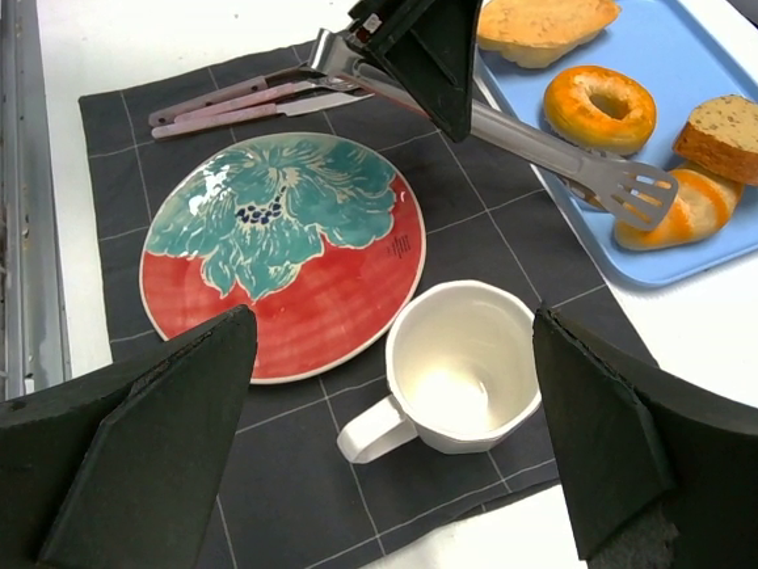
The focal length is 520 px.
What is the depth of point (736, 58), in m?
0.51
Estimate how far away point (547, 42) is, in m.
0.47
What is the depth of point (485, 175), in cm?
44.5
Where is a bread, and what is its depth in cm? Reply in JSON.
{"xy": [690, 207], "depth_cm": 38.9}
